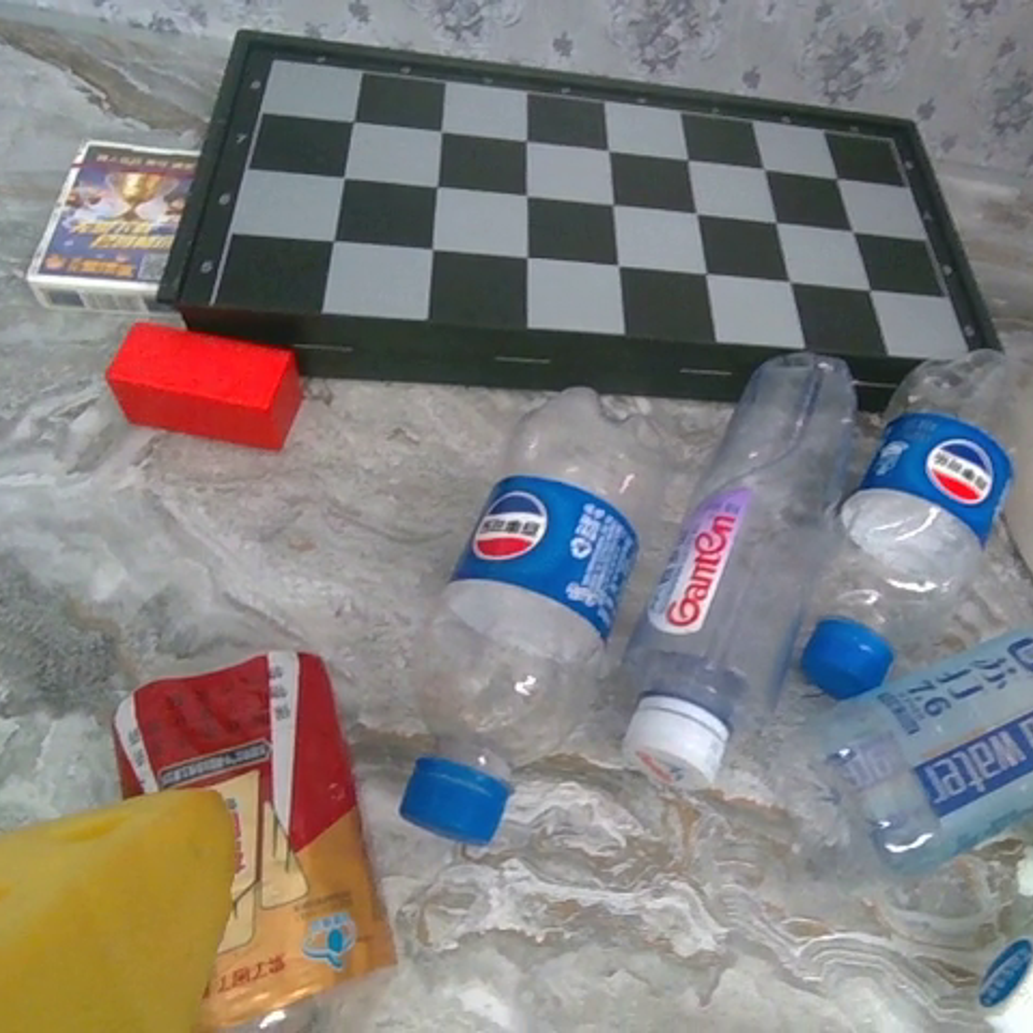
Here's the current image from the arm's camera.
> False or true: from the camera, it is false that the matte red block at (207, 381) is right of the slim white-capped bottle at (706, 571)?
true
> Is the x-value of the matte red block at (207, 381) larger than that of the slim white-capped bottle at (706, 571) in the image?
no
